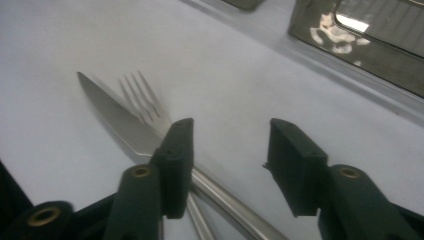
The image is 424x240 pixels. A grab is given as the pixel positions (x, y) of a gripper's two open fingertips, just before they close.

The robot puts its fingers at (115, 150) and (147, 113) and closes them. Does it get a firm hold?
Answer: Yes

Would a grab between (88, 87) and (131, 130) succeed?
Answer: No

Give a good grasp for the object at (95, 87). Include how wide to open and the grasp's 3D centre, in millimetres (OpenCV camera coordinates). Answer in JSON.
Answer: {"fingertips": [[94, 132], [132, 97]], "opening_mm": 40, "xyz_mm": [-78, -5, 174]}

